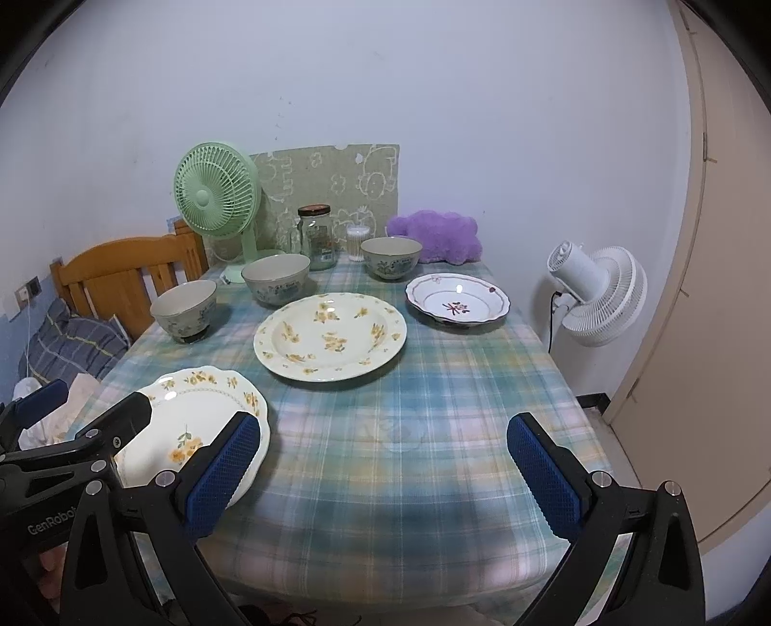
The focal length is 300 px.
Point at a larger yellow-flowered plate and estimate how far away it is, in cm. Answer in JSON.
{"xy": [325, 337], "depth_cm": 42.3}
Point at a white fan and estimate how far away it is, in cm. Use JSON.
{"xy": [606, 283], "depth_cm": 58.3}
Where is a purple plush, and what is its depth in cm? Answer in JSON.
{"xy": [448, 235], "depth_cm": 65.1}
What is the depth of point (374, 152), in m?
0.624
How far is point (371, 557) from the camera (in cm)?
18.2
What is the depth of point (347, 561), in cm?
17.9
